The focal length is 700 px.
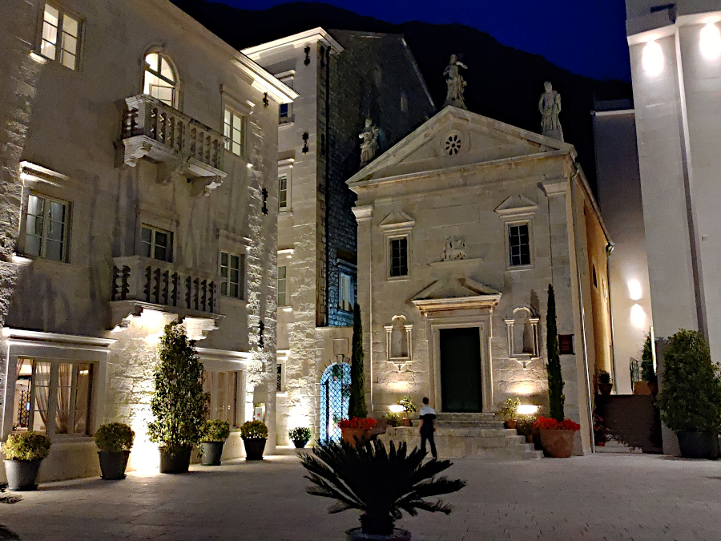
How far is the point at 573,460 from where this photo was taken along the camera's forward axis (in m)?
17.8

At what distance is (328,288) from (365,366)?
3385 millimetres

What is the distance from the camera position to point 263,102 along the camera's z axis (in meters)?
21.0

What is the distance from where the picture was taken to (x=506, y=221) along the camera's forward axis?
21.7 m

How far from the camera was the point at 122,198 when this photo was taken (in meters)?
15.3

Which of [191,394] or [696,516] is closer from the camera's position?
[696,516]

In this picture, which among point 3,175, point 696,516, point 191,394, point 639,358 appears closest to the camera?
point 696,516

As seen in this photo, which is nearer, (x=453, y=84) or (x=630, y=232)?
(x=453, y=84)

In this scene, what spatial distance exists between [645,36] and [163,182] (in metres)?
14.5

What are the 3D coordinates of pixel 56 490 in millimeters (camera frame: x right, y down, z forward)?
(-5126, 3713, 11750)

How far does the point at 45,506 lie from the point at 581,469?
10837 mm

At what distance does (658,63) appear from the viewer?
68.4 feet

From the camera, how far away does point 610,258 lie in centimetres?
3252

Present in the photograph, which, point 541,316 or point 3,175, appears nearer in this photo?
point 3,175

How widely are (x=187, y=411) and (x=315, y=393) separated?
8.46 m

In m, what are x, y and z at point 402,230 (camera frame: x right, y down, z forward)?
(1.37, -1.31, 23.15)

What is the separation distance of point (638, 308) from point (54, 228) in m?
25.1

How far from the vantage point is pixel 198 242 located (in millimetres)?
17435

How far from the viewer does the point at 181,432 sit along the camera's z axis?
49.7 ft

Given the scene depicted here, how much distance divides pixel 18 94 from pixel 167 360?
6.16 m

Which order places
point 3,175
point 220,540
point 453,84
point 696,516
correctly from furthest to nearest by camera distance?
point 453,84, point 3,175, point 696,516, point 220,540

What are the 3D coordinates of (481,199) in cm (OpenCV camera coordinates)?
(377, -223, 2215)

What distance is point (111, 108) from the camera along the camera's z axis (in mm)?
15297
